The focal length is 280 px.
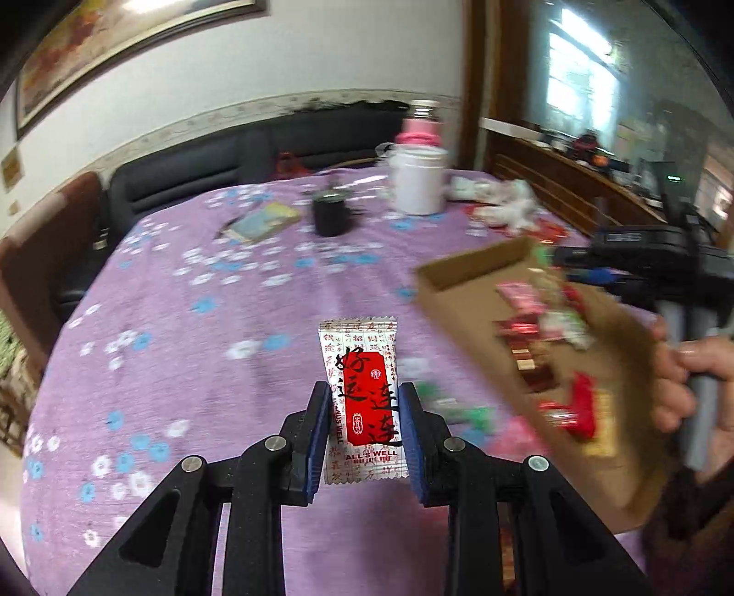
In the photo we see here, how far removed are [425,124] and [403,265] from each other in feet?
1.036

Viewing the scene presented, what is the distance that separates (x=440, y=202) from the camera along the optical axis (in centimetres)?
43.2

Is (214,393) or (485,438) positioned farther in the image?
(214,393)

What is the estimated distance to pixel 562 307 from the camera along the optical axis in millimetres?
247

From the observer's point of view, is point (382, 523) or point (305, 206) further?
point (305, 206)

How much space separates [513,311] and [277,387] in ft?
0.803

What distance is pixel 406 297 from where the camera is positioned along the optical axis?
28.5 cm

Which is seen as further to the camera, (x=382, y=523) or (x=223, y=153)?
(x=223, y=153)

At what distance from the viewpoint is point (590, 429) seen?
149mm

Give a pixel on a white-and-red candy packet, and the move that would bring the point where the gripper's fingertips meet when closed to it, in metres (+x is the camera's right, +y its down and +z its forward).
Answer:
[363,394], offset (0.000, -0.002, -0.016)

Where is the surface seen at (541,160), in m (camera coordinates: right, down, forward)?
(0.736, -0.642, 0.856)

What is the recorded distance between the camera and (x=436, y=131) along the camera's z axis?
42.9 centimetres

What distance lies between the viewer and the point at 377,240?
366 mm

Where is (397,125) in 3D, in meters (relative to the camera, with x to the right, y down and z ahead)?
(0.188, -1.034, 1.264)

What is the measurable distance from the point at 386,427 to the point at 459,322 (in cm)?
13.5

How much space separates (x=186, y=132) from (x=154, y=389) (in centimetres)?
161.3

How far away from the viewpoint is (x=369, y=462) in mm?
105

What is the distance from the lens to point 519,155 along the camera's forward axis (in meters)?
0.971
